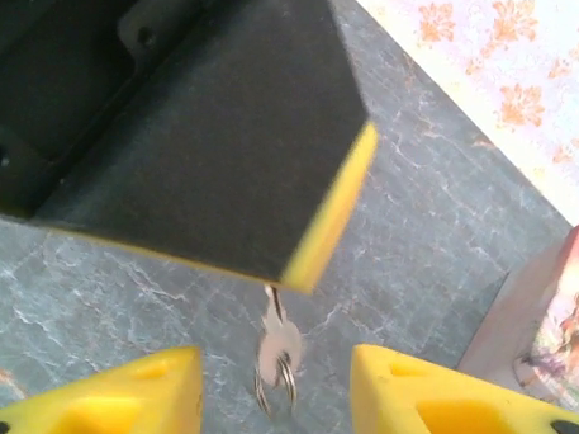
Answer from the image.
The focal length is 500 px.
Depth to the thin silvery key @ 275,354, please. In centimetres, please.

32.0 centimetres

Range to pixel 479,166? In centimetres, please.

52.7 centimetres

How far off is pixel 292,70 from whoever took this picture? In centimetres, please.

7.6 centimetres

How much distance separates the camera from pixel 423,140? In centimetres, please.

51.3 centimetres

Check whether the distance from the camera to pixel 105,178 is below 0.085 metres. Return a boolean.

True

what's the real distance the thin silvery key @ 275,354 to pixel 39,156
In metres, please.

0.280 metres

